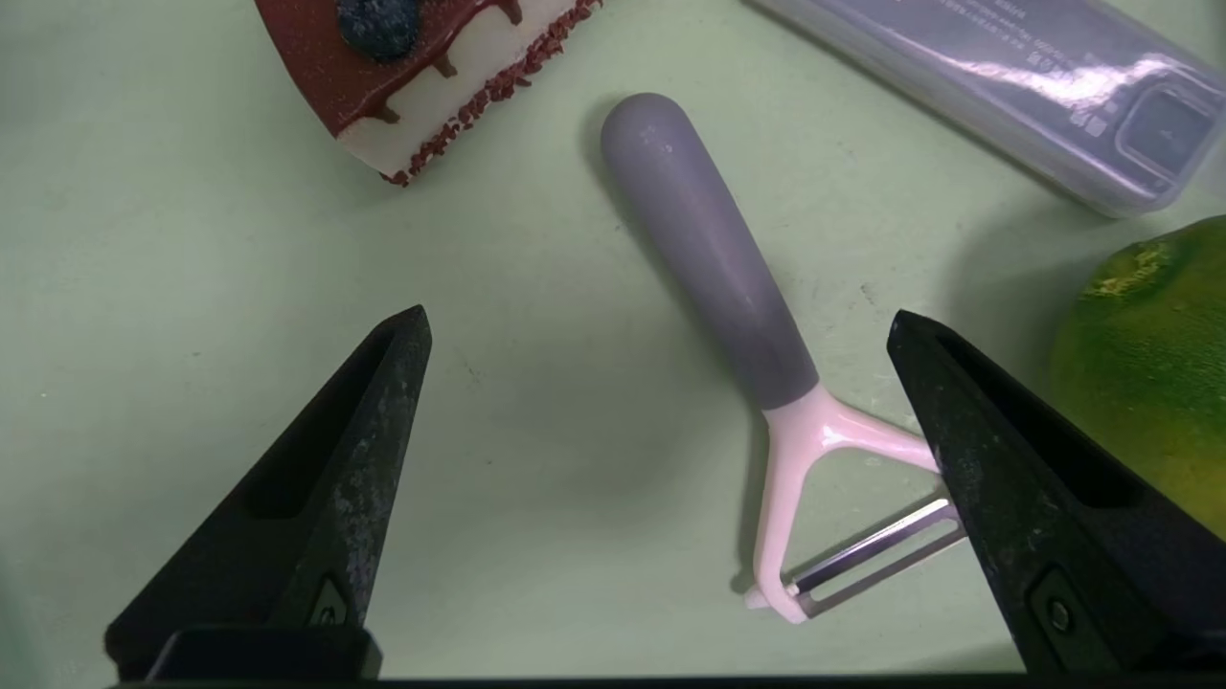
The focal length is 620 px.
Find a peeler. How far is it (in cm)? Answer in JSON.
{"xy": [657, 159], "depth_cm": 14.7}
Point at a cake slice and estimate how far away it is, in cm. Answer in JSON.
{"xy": [402, 65], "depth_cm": 12.6}
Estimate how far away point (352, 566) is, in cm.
8.3
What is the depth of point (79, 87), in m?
0.174
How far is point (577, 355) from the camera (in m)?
0.173
